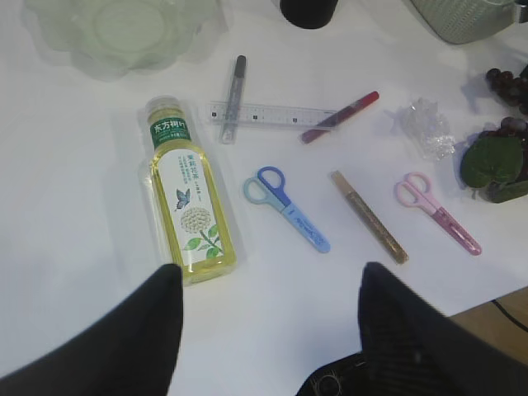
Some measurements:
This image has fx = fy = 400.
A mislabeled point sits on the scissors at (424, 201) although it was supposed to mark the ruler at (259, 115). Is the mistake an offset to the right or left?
right

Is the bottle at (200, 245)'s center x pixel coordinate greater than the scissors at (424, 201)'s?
no

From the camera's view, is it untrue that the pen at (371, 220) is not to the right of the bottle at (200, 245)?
yes

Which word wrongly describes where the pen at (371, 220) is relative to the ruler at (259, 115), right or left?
left

